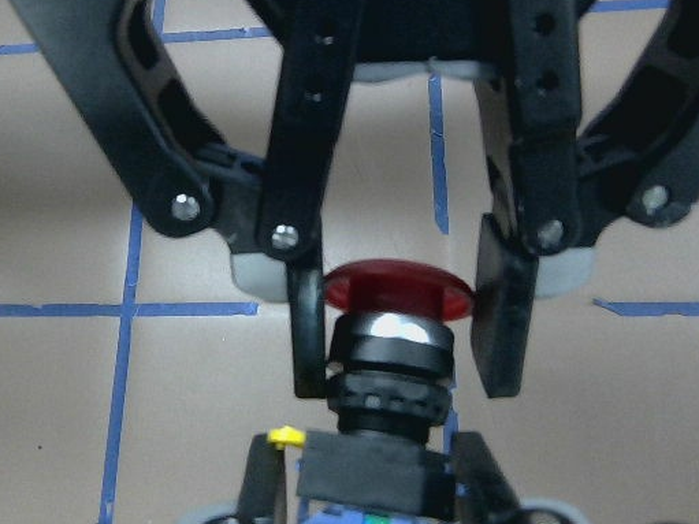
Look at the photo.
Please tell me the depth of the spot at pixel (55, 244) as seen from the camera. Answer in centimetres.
about 50.1 cm
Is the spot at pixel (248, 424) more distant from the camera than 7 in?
yes
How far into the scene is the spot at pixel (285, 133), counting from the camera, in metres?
about 0.105 m
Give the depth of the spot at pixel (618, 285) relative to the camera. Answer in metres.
about 0.446 m
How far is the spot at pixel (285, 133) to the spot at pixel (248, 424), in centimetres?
about 37.4 cm
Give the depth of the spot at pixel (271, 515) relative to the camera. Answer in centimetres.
about 12.0 cm
